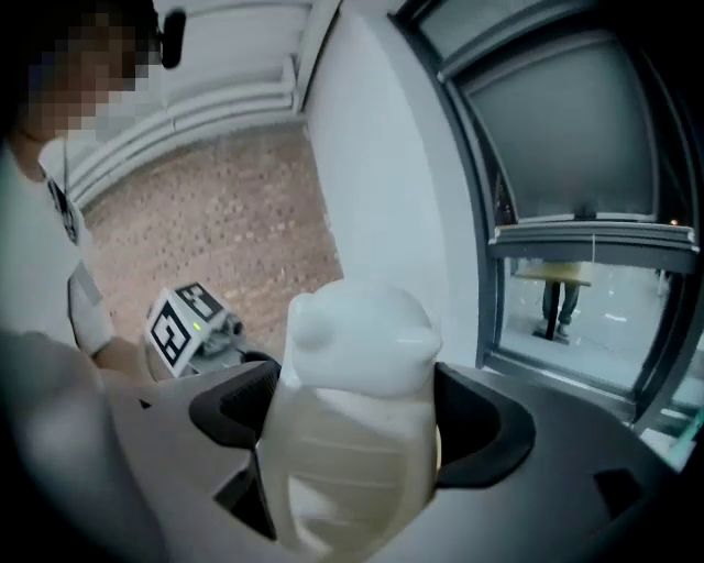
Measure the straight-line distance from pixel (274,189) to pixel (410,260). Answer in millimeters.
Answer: roughly 1295 mm
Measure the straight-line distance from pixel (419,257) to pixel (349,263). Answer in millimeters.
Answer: roughly 745 mm
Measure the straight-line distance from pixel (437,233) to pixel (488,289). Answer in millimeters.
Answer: roughly 398 mm
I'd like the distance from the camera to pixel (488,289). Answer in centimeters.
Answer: roughly 64.1 cm
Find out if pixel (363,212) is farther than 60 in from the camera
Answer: no
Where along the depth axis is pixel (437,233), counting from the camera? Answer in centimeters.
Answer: roughly 54.3 cm
